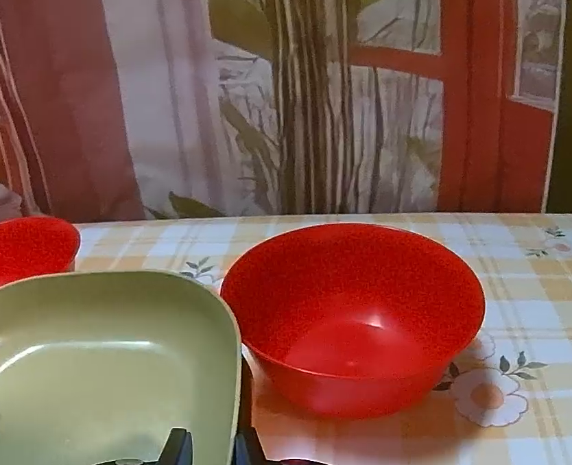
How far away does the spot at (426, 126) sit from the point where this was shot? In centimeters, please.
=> 49.7
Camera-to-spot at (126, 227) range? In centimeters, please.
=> 47.0
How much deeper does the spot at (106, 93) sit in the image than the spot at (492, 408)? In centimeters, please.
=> 26.2
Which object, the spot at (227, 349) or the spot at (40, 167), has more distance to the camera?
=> spot at (40, 167)
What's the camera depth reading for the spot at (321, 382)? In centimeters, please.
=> 20.8
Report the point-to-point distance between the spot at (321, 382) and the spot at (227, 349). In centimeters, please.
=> 5.8
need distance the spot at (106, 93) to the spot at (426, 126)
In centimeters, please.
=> 33.4
